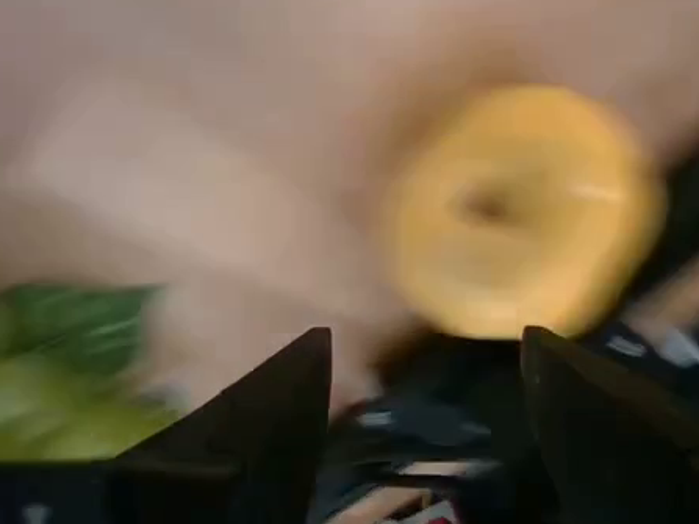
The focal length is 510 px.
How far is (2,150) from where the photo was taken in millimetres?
136

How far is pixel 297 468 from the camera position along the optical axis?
0.077 metres

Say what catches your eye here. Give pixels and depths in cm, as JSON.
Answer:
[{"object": "round yellow toy lemon", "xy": [524, 210], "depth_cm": 15.4}]

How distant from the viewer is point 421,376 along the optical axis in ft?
0.799

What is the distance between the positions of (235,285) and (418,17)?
0.372 feet

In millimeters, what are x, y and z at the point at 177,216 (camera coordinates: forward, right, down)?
(165, -54, -14)

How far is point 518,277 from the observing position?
0.512 ft

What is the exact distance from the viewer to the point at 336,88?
0.147 meters

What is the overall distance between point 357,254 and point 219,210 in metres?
0.057

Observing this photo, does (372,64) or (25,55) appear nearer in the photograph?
(25,55)

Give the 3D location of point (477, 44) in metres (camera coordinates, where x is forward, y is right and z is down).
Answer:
(0.147, 0.038, -0.065)

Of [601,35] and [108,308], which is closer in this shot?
[601,35]

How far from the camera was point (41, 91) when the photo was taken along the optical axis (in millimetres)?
128

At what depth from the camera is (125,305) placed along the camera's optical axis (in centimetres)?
18.6

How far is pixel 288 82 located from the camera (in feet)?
0.465

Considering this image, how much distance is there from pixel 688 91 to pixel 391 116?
121 mm

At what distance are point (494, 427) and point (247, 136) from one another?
0.532ft

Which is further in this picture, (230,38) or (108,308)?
(108,308)
